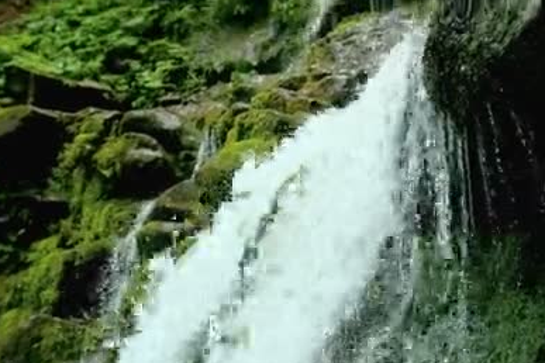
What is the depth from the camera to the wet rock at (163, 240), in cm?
440.2
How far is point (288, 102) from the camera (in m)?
4.648
